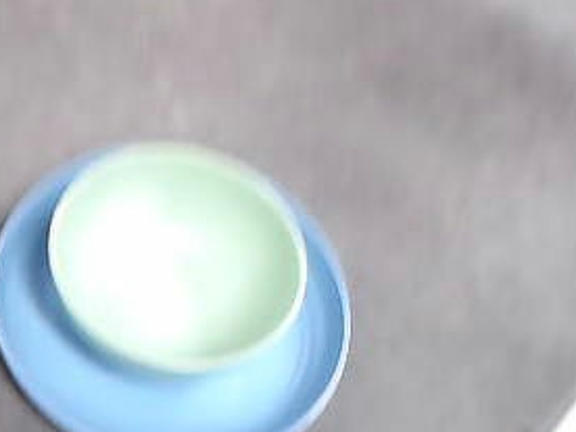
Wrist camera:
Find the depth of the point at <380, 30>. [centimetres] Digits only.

73.6

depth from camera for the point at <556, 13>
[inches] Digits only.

31.7

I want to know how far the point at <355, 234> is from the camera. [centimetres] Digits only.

61.0

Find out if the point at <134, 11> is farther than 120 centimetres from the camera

no

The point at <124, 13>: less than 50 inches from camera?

yes

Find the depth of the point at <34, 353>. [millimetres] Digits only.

484

